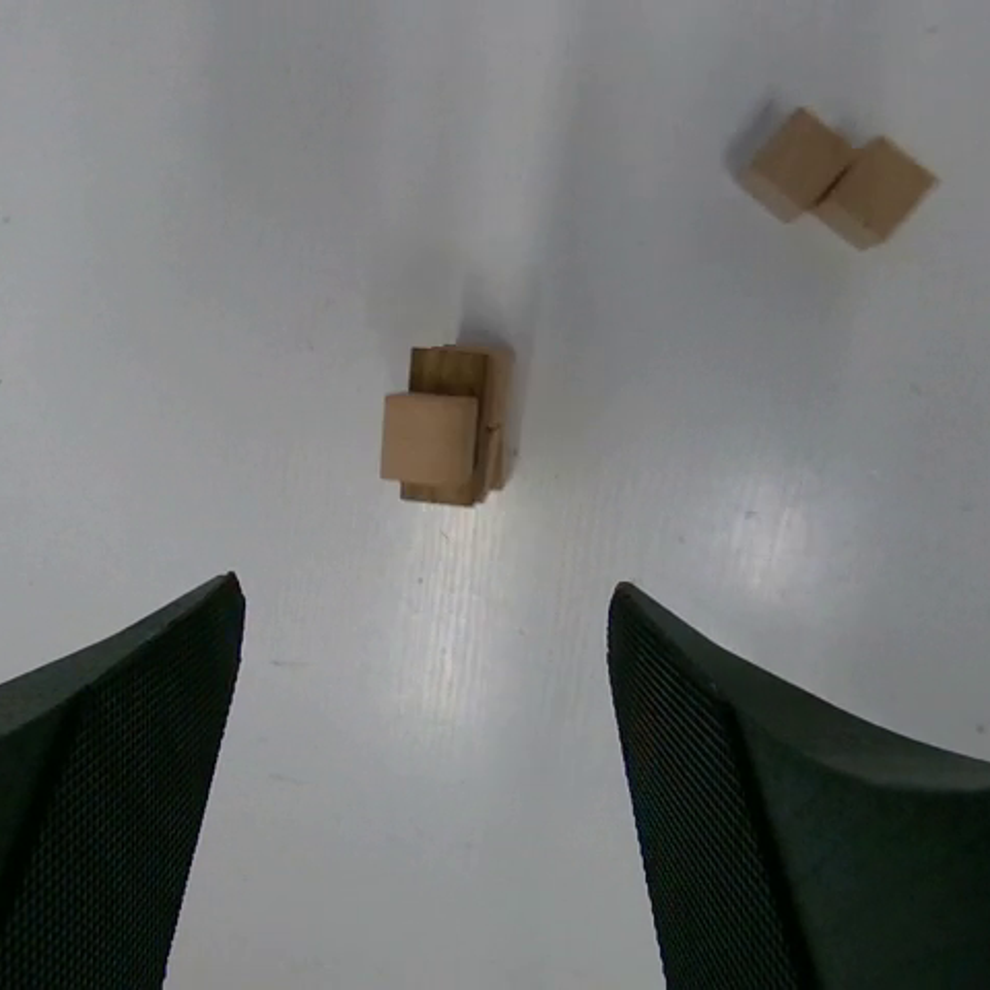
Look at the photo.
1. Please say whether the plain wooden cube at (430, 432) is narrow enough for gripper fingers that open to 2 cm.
No
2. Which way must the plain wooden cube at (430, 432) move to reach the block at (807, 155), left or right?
right
